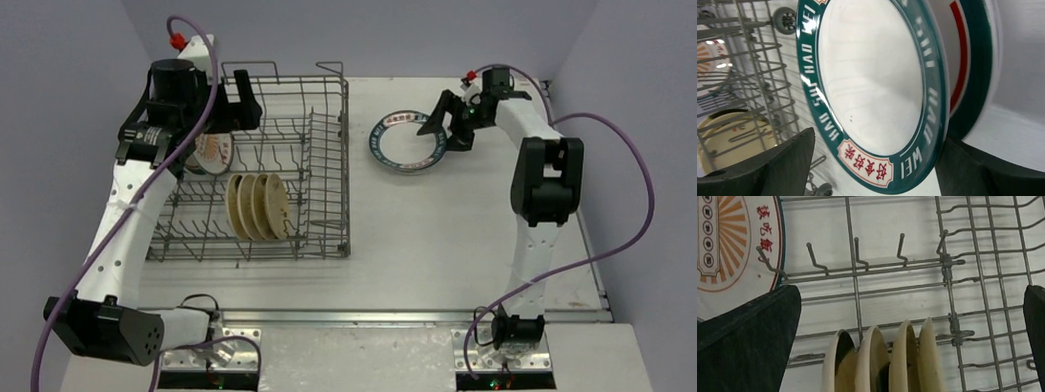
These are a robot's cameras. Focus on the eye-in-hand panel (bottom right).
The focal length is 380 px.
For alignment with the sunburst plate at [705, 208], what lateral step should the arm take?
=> 18.1 cm to the left, approximately.
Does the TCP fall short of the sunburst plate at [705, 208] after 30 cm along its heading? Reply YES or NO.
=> NO
